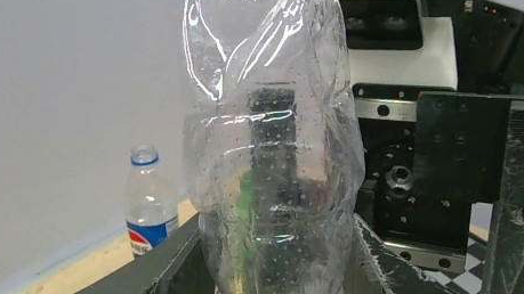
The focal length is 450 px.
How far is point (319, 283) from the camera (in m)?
0.107
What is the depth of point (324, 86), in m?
0.105
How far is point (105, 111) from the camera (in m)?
0.686
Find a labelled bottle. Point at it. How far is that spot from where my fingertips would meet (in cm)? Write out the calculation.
Where the fingertips would meet: at (278, 225), depth ≈ 14.8 cm
Labelled bottle: at (152, 207), depth ≈ 52.3 cm
Ahead = object depth - fingertip depth = 52.3 - 14.8 = 37.5 cm
Right of the fingertips ≈ -16.9 cm
Down from the fingertips ≈ 4.2 cm
Distance = √(ahead² + right² + down²) = √(37.5² + (-16.9)² + 4.2²) = 41.3 cm
